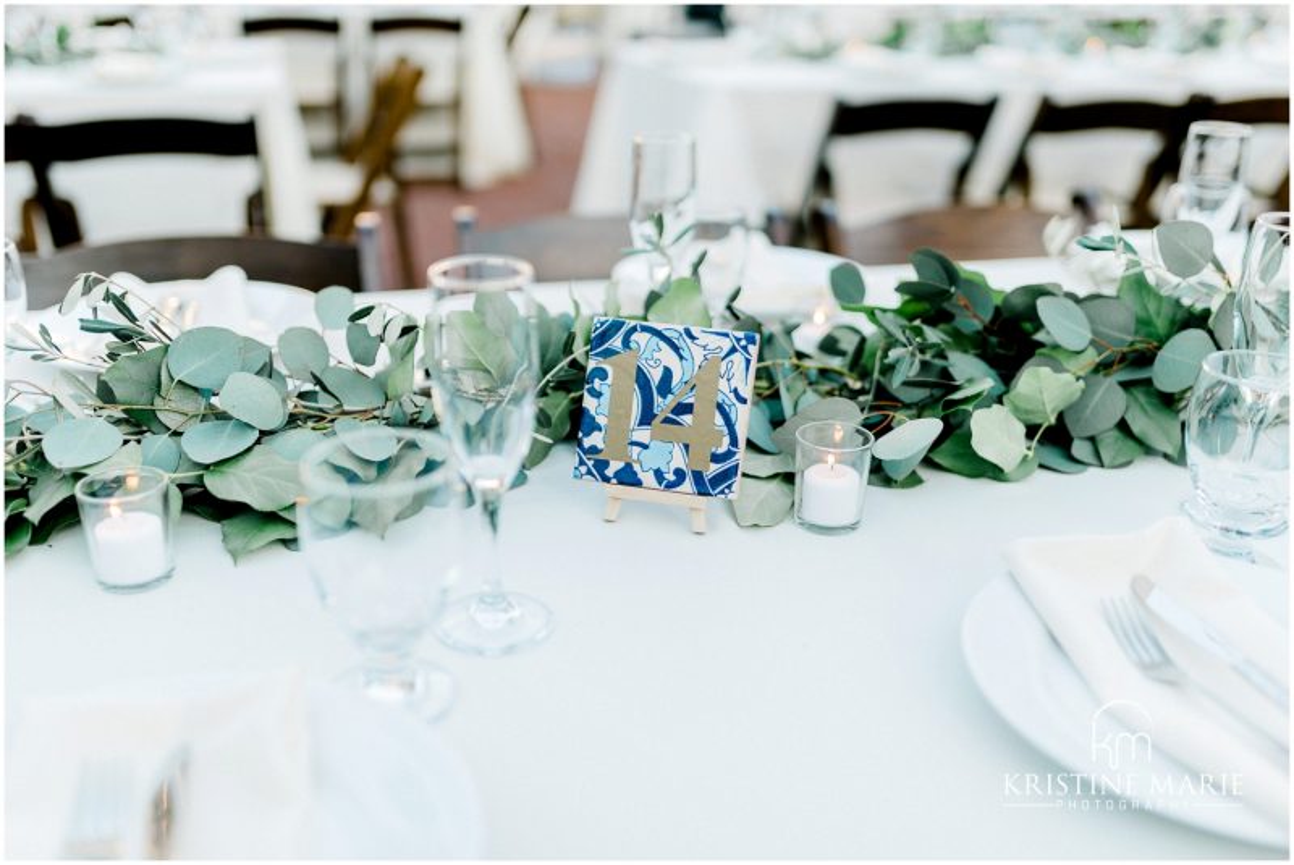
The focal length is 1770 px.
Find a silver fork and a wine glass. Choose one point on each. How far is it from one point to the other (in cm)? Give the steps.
Silver fork: pixel (1160, 658), depth ≈ 89.8 cm
Wine glass: pixel (486, 424), depth ≈ 91.5 cm
Offset across the image ≈ 36.4 cm
Depth offset = 91.5 - 89.8 = 1.7 cm
Total distance = sqrt(offset across the image^2 + depth offset^2) = sqrt(36.4^2 + 1.7^2) = 36.4 cm
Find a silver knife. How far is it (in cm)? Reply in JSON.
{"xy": [1207, 639], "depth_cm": 89.5}
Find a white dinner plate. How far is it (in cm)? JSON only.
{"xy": [1071, 710], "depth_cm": 87.6}
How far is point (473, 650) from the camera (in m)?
0.940
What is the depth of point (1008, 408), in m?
1.153
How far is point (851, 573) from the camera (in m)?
1.038
